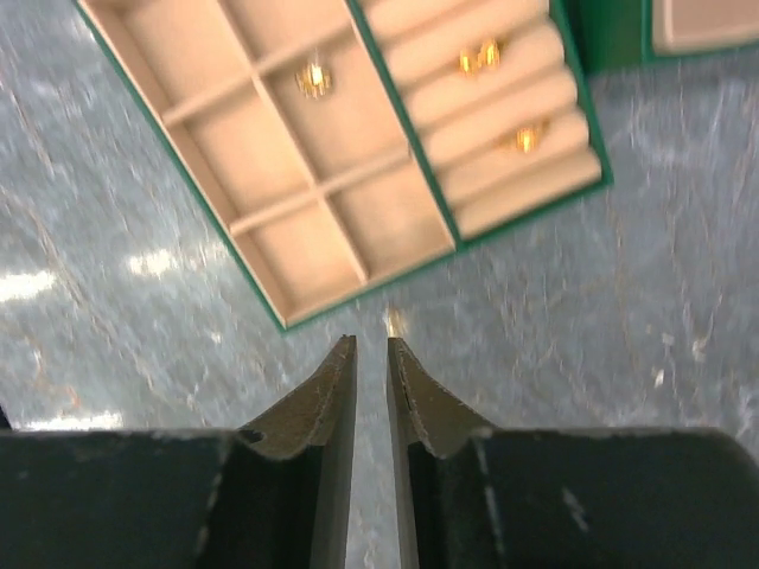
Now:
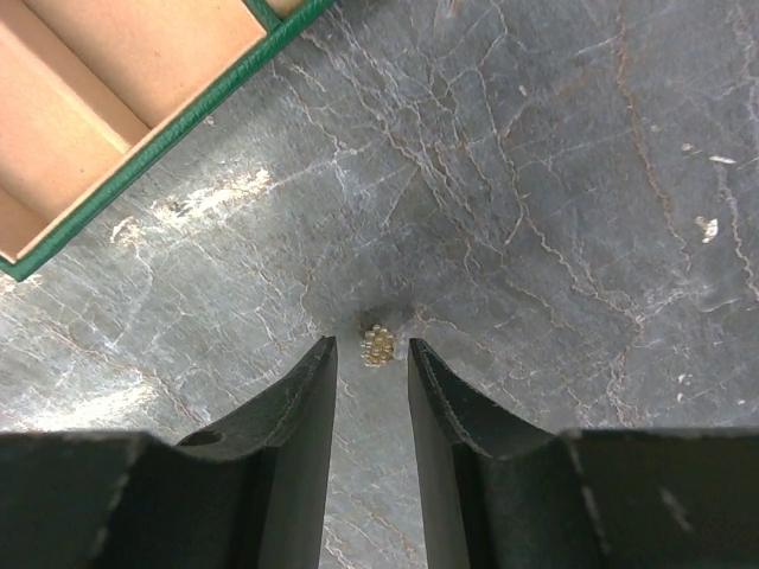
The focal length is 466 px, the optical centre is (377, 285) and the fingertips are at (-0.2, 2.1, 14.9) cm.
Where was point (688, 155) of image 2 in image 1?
[649, 334]
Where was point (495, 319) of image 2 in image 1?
[523, 408]
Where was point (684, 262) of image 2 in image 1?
[642, 394]
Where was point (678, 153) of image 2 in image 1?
[643, 332]
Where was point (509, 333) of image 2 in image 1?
[530, 419]
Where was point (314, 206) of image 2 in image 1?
[436, 322]
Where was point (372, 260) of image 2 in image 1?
[460, 358]
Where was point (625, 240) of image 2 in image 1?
[608, 374]
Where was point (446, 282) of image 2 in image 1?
[499, 379]
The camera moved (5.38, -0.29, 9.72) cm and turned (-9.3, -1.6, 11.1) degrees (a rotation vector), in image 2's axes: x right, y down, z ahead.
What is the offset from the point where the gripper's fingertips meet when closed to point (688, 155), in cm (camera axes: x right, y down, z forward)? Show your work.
Same point in image 1: (649, 334)
Lens distortion: small
Without the rotation = (649, 334) rotated by (9.3, 1.6, -11.1) degrees = (665, 203)
Disparity in y = 203 - 155 = 48 px
Pixels from centre = 203 - 285 = -82 px
Depth = (focal length * move down - pixels from centre * move ahead) / disparity = (466 * (-0.29) - (-82) * 9.72) / 48 = (-135.14 - (-797.04)) / 48 = 661.9 / 48 = 13.8 cm
Right of the camera = (x - centre x) * depth / focal length = (688 - 377) * 13.8 / 466 = 9.2 cm
Down from the camera = (y - centre y) * depth / focal length = (155 - 285) * 13.8 / 466 = -3.8 cm
From the fingertips = (right, down, depth) - fingertips = (9.2, -3.8, 13.8) - (-0.2, 2.1, 14.9) = (9.4, -5.9, -1.1) cm
Would the fingertips close on that exact spot? no
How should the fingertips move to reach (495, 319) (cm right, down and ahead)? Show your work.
Same point in image 1: (523, 408)
Lens distortion: small
Without the rotation = (523, 408) rotated by (9.3, 1.6, -11.1) degrees = (547, 300)
Disparity in x = 547 - 495 = 52 px
Pixels from centre = 547 - 377 = 170 px
Depth = (focal length * move right - pixels from centre * move ahead) / disparity = (466 * 5.38 - 170 * 9.72) / 52 = (2507.08 - 1652.4) / 52 = 854.68 / 52 = 16.4 cm
Right of the camera = (x - centre x) * depth / focal length = (495 - 377) * 16.4 / 466 = 4.2 cm
Down from the camera = (y - centre y) * depth / focal length = (319 - 285) * 16.4 / 466 = 1.2 cm
From the fingertips = (right, down, depth) - fingertips = (4.2, 1.2, 16.4) - (-0.2, 2.1, 14.9) = (4.4, -0.9, 1.5) cm
Would the fingertips close on that exact spot? no
